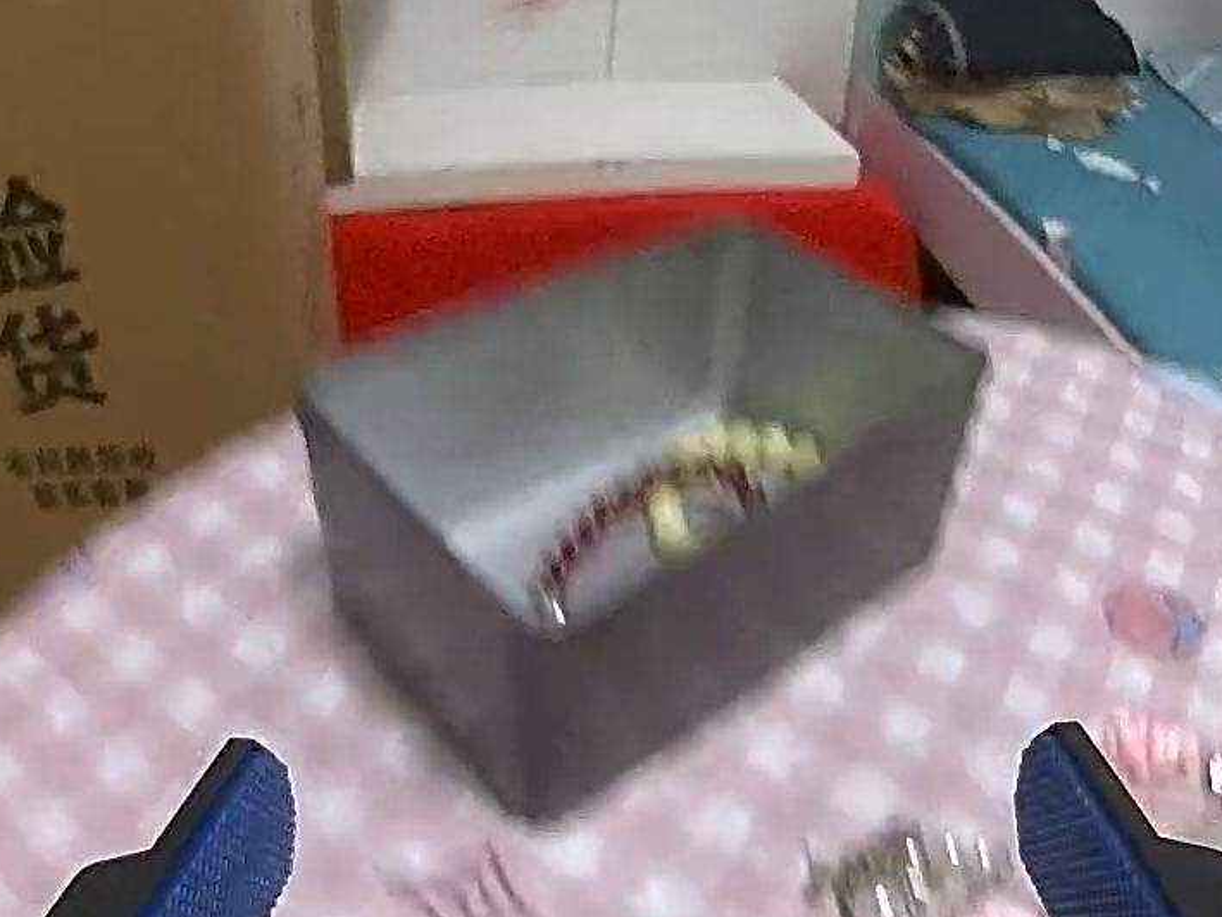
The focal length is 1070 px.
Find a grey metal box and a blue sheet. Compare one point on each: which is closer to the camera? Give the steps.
Grey metal box: pixel (455, 442), depth ≈ 27.4 cm
Blue sheet: pixel (1212, 262), depth ≈ 110.9 cm
Comparison: 27.4 < 110.9
Closer to the camera: grey metal box
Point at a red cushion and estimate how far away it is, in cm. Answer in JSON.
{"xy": [399, 262], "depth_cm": 121.3}
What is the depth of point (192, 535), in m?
0.287
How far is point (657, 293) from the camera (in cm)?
29.7
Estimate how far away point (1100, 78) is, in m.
1.340
